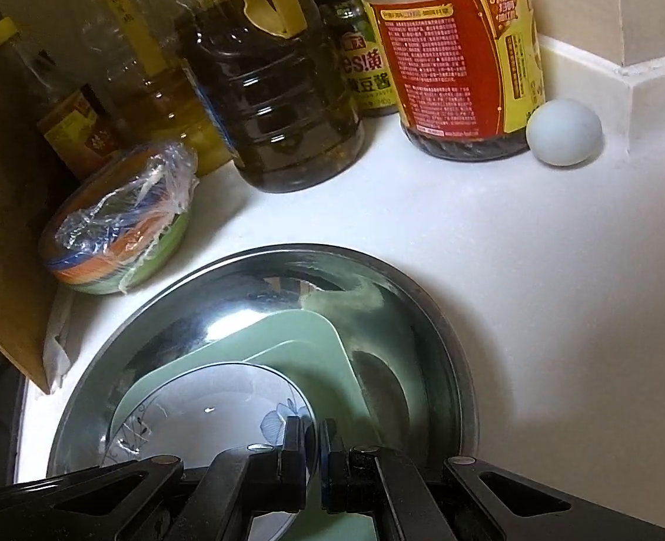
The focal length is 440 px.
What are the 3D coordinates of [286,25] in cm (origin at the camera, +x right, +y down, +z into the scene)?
(-2.8, -16.4, 26.0)

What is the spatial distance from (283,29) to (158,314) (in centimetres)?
20.1

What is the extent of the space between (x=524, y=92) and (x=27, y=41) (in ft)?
1.389

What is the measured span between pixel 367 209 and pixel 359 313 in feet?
0.378

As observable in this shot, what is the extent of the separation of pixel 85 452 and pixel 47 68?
0.348 m

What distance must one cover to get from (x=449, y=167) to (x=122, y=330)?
24.2cm

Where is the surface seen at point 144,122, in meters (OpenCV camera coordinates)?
(-0.180, -0.148, 0.387)

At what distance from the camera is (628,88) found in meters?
0.227

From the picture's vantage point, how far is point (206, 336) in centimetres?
23.8

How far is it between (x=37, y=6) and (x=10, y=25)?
0.255 ft

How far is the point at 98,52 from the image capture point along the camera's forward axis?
0.330 m

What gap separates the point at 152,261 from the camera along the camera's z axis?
30.4cm

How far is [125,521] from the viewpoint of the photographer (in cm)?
5.8

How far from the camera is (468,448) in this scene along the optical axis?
0.134 metres

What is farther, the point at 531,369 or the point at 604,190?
the point at 604,190

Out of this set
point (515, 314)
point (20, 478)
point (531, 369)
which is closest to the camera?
point (531, 369)

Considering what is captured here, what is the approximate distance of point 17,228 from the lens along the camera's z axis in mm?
301

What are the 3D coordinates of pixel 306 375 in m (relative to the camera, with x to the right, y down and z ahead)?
(-0.012, 0.049, 0.203)

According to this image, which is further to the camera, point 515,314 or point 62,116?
point 62,116

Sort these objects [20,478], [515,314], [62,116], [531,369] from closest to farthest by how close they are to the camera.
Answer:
1. [531,369]
2. [515,314]
3. [20,478]
4. [62,116]

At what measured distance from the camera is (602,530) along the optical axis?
0.054 metres

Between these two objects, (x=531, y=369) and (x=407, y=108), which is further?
(x=407, y=108)

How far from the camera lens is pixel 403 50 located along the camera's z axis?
25.2cm
